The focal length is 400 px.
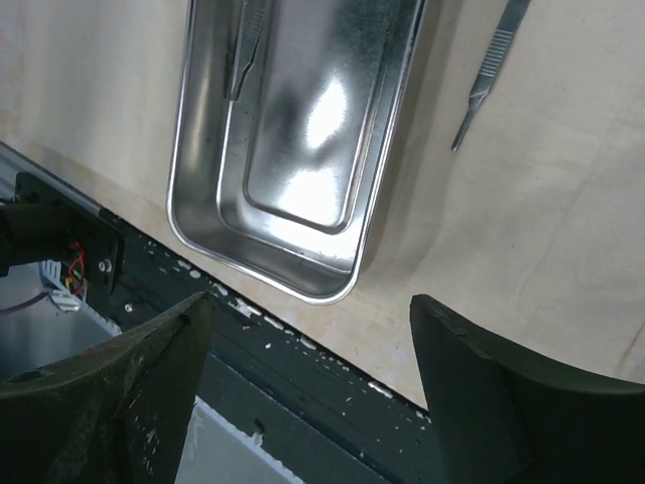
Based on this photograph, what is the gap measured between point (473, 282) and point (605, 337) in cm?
7.1

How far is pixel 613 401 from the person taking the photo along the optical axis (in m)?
0.048

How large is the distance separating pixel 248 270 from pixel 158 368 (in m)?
0.166

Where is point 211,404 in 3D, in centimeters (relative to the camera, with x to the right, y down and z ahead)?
(-10.4, 14.9, 36.7)

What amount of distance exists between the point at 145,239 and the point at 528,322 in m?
0.335

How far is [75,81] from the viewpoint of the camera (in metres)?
0.394

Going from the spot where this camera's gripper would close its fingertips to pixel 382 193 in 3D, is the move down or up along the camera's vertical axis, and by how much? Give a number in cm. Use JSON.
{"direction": "up", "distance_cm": 5.4}

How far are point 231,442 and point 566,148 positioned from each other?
0.350 meters

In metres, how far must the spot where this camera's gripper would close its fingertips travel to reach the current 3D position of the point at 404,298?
0.123

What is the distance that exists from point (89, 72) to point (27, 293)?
313mm

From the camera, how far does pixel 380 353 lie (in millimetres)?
278

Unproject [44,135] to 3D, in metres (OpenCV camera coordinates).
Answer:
(-0.312, -0.123, 0.439)

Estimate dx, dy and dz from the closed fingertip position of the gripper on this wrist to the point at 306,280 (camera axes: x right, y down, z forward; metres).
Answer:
(-0.006, 0.003, 0.110)

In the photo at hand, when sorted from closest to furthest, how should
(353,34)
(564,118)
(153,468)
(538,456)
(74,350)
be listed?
(538,456)
(153,468)
(564,118)
(353,34)
(74,350)

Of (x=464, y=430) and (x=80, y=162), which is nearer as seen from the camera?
(x=464, y=430)

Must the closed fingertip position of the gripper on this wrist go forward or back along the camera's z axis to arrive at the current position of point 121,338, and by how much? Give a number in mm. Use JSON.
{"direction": "back", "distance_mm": 52}

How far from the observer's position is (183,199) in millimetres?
296

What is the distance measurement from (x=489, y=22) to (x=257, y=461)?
0.371m

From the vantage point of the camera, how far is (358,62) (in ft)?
0.815

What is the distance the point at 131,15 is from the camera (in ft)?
1.112

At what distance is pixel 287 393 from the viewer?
1.060 feet

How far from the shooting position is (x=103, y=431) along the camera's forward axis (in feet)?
0.234

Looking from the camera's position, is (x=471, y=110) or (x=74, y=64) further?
(x=74, y=64)

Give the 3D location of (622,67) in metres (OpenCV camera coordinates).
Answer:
(0.142, -0.085, 0.185)

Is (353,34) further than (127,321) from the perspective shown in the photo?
No

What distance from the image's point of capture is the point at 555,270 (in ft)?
0.693

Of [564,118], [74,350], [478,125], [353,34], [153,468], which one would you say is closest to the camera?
[153,468]
